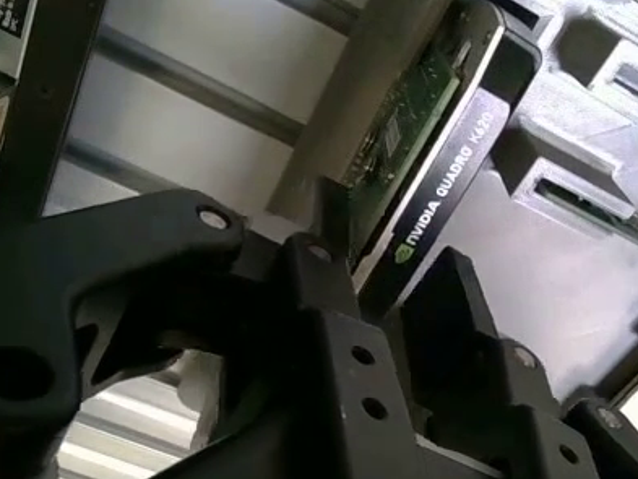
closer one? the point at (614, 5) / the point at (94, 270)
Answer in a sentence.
The closer one is the point at (94, 270).

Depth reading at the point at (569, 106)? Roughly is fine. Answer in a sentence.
The camera is 19 centimetres from the point at (569, 106).

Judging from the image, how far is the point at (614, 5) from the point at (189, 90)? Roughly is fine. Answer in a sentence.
It's about 13 centimetres.

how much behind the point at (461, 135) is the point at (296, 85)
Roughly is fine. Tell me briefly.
by 8 centimetres

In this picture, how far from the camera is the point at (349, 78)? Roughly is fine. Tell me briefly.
Maybe 20 centimetres.

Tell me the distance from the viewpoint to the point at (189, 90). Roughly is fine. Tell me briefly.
Roughly 20 centimetres.

